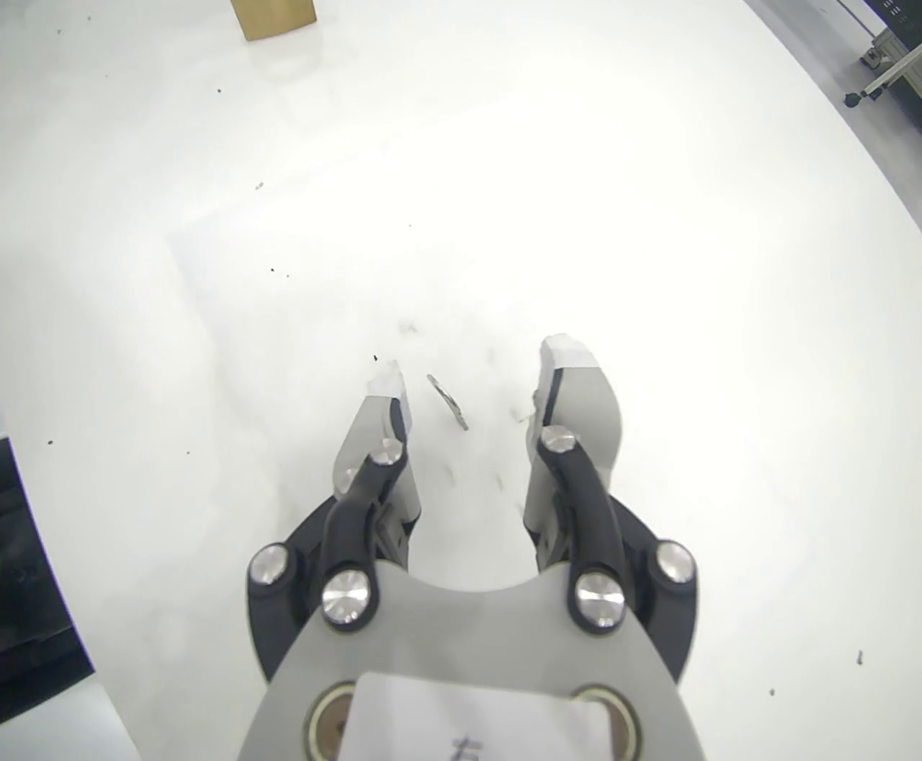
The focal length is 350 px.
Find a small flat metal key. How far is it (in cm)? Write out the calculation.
Pixel: (449, 399)
Endpoints: (430, 373), (468, 429)
Span in pixels = sqrt((468 - 430)^2 + (429 - 373)^2) = 68 px
Actual span ≈ 3.0 cm
Depth = focal length * actual span / span in pixels = 350 * 3.0 / 68 = 15.4 cm
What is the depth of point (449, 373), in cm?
15.8
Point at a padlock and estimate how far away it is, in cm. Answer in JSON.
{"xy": [274, 17], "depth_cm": 18.6}
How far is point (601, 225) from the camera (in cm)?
18.7
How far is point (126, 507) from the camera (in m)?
0.132
